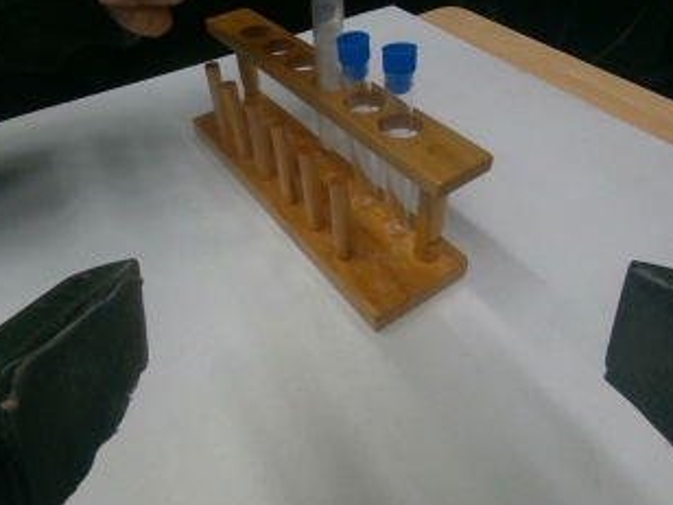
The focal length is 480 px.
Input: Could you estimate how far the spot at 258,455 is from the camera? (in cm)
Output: Around 21.5 cm.
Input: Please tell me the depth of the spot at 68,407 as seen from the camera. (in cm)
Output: Around 6.3 cm.
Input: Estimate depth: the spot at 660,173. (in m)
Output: Around 0.338 m.
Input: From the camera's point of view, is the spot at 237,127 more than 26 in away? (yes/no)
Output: No.
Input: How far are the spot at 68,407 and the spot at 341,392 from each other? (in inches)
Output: Around 7.2 in.
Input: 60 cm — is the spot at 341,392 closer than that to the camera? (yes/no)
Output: Yes.
